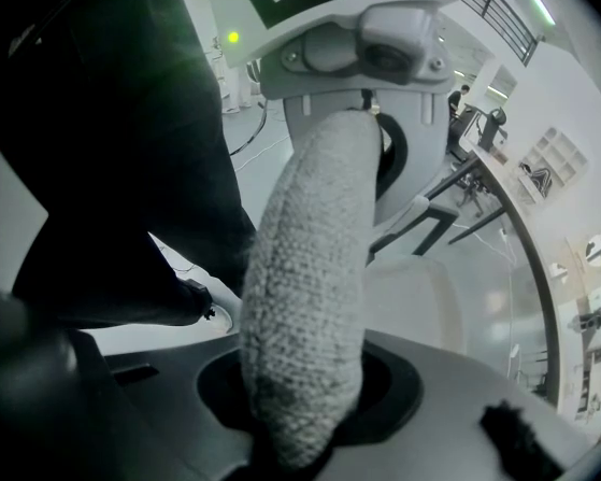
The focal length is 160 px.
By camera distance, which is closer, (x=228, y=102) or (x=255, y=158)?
(x=255, y=158)

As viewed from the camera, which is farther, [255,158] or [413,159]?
[255,158]

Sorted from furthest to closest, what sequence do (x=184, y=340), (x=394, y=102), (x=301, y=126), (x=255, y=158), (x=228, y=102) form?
1. (x=228, y=102)
2. (x=255, y=158)
3. (x=184, y=340)
4. (x=301, y=126)
5. (x=394, y=102)

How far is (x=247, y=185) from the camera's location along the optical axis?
1.255 m

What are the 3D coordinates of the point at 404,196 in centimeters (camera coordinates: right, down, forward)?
(6.1, -2.6, 8.1)

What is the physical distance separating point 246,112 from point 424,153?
2.967 metres

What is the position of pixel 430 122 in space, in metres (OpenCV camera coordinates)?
(0.058, -0.055, 0.050)

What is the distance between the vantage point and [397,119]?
65mm

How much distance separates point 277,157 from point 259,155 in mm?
187

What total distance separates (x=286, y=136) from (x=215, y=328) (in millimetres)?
1948

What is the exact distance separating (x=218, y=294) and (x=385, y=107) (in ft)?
3.237

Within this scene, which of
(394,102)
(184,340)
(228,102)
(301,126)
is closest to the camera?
(394,102)

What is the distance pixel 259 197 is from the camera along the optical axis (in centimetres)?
120.3

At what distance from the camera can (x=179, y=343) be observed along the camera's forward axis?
664mm

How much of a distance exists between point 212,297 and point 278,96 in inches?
38.27

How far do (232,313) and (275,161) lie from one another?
130.2 cm

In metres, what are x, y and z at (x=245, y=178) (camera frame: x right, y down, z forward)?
(-0.470, -0.527, 1.295)

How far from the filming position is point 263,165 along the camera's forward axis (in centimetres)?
139.4

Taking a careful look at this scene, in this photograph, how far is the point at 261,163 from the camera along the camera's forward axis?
141.2cm

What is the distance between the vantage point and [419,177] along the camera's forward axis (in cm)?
7.0

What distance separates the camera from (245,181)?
1278 mm

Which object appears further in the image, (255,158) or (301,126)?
(255,158)

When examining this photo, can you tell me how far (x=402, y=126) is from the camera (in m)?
0.064
